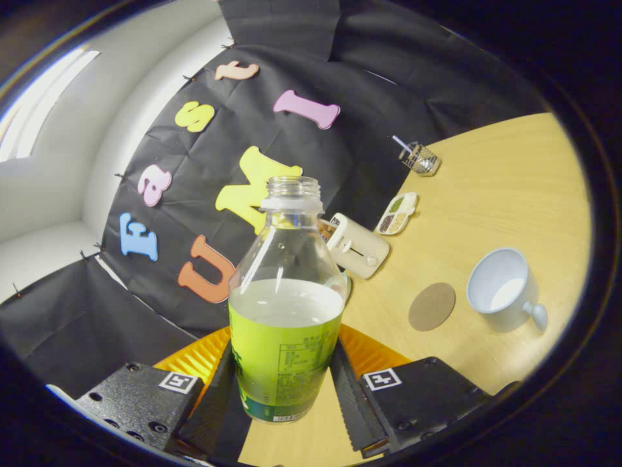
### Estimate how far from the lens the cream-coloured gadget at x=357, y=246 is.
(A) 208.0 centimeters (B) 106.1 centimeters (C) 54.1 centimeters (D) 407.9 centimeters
(C)

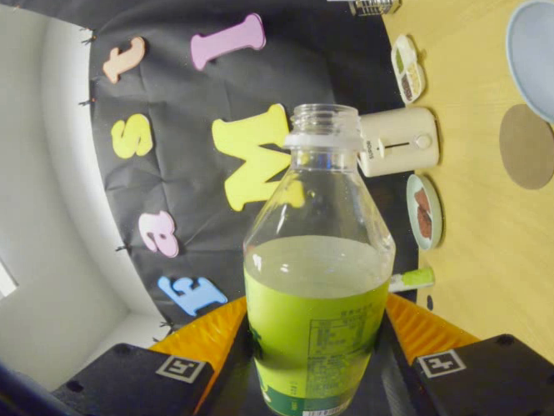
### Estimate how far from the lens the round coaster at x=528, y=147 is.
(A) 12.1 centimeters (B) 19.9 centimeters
(B)

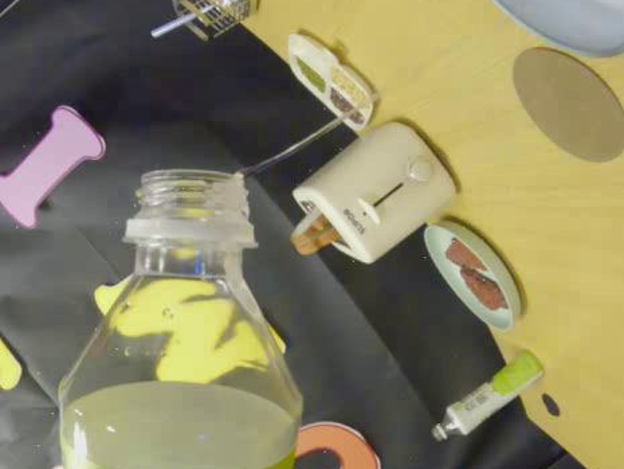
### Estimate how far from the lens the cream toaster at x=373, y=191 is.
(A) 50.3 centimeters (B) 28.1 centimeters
(A)

